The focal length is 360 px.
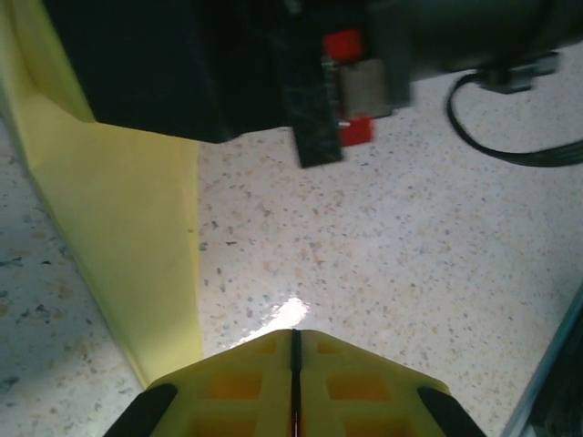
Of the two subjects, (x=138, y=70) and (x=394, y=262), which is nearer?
(x=138, y=70)

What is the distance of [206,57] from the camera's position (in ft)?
0.251

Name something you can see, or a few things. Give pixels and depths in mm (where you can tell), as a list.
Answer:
- paper [128, 247]: 123 mm
- black cable [526, 158]

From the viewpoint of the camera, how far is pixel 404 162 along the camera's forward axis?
20.7cm

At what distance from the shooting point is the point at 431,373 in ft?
0.694

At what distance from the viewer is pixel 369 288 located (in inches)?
7.35

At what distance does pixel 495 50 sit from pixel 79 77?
0.096 metres

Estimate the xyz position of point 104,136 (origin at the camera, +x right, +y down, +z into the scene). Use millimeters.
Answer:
(-64, -28, 121)

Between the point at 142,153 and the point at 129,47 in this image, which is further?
the point at 142,153

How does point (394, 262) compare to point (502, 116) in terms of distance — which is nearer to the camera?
point (394, 262)

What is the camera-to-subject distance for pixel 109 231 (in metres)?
0.120

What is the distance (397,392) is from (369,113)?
1.92 inches

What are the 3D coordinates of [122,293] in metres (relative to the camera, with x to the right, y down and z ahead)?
(-0.058, 0.026, 0.122)

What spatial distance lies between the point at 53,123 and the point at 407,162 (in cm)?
17.4

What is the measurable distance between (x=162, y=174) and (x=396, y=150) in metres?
0.132

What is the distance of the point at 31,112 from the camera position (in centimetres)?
11.0

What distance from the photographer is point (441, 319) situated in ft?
0.719

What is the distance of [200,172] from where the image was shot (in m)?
0.139
